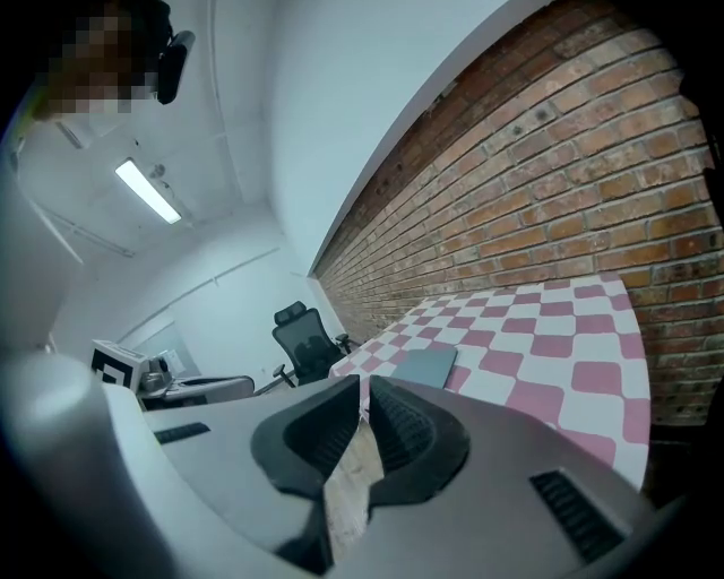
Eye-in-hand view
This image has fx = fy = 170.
The surface at x=266, y=206 and the surface at x=359, y=286 differ in depth, and the closer of them is the surface at x=359, y=286.
Comparing the surface at x=273, y=163 and the surface at x=293, y=251, the smaller distance from the camera belongs to the surface at x=273, y=163.
Of the surface at x=350, y=216 and the surface at x=470, y=145, the one sitting further away is the surface at x=350, y=216.
A straight line from the surface at x=359, y=286 to the surface at x=470, y=145 would be 4.4 feet long.
In this image, the depth of the surface at x=265, y=248 is roughly 9.0 feet.
The direct distance between the surface at x=350, y=216 and the surface at x=265, y=248 works out to 7.5 feet.
Between the surface at x=266, y=206 and the surface at x=273, y=163, the distance is 4.7 feet.
